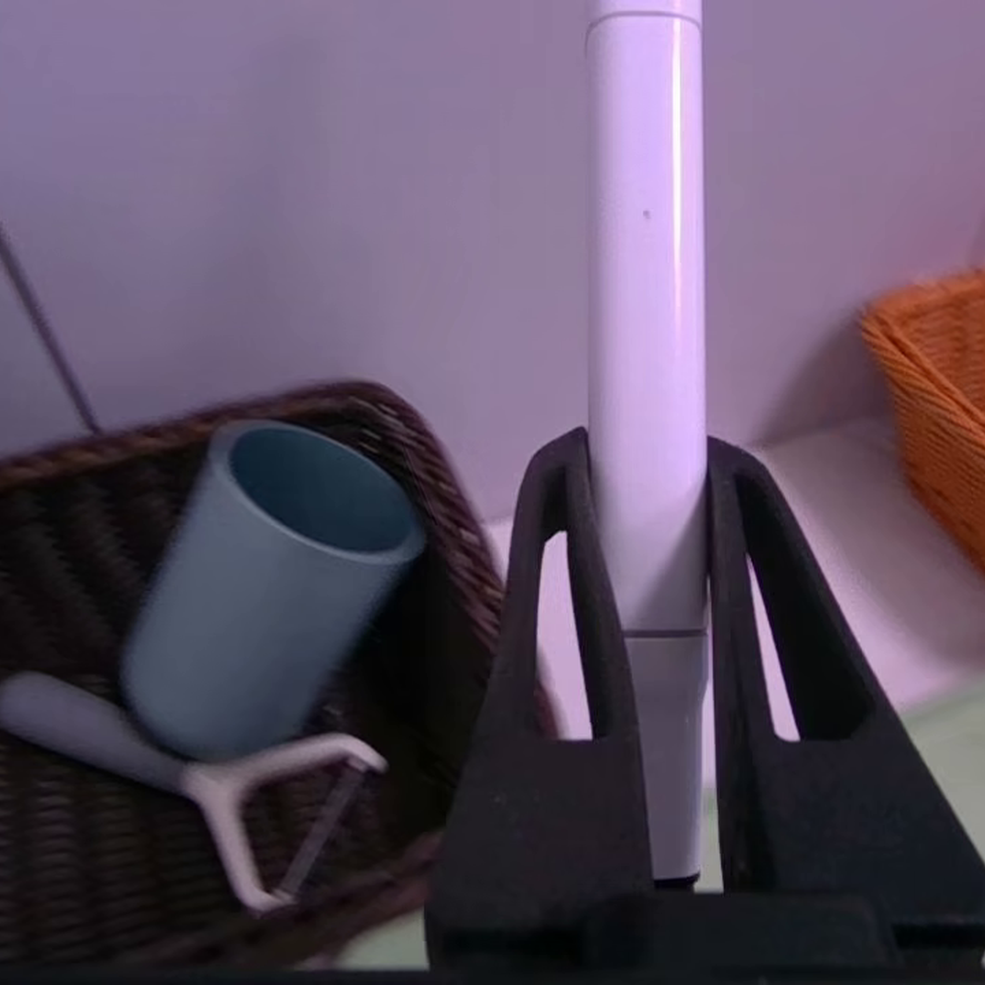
(1) how big is the blue-grey cup lengthwise
Use centimetres.
Solution: 11.6
(2) Determine whether the blue-grey cup is wider than 16 cm. (yes/no)
Solution: no
(3) i need the depth for the blue-grey cup
Use centimetres.
Solution: 26.8
